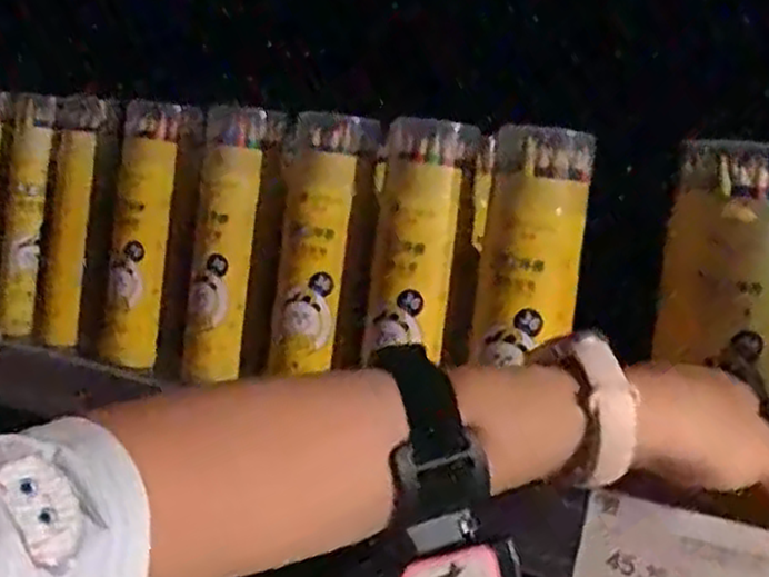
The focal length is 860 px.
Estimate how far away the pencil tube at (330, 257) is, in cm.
54.3
